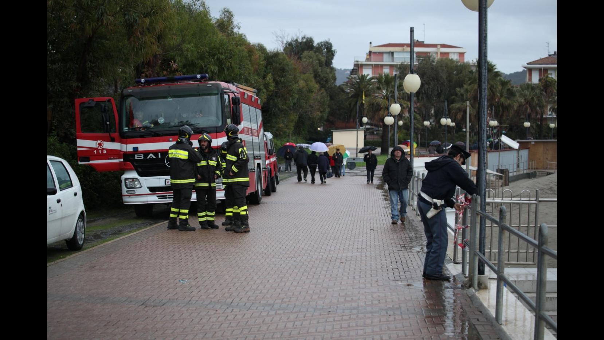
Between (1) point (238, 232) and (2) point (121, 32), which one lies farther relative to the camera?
(2) point (121, 32)

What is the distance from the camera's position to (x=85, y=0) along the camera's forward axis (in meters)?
14.0

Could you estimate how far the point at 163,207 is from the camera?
18.2 meters

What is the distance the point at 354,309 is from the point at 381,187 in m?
21.5

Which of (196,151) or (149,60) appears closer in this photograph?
(196,151)

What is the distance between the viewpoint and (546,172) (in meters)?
48.3

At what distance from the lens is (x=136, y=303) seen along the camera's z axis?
682cm

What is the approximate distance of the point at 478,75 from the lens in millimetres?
7473

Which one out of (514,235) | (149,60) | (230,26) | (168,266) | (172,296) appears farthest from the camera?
(230,26)

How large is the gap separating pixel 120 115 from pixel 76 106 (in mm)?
1122

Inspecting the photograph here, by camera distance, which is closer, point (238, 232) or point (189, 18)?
point (238, 232)

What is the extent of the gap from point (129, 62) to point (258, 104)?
4.38 m

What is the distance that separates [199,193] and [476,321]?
24.7 feet

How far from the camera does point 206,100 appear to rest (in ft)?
47.1

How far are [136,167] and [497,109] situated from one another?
60.2 m

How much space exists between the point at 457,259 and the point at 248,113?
370 inches

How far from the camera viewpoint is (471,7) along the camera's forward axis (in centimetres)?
810

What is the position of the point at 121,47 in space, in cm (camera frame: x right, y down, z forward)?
(-484, -328, 1634)

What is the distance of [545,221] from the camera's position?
1956cm

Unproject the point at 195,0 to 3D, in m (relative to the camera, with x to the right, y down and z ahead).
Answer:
(-4.82, -7.68, 27.72)

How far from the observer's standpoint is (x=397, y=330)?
5.83 meters

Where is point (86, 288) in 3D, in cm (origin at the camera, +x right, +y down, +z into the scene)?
(-265, 145, 751)

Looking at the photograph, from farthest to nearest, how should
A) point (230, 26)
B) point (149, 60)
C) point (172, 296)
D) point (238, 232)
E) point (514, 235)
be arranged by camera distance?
point (230, 26) > point (149, 60) > point (238, 232) > point (172, 296) > point (514, 235)
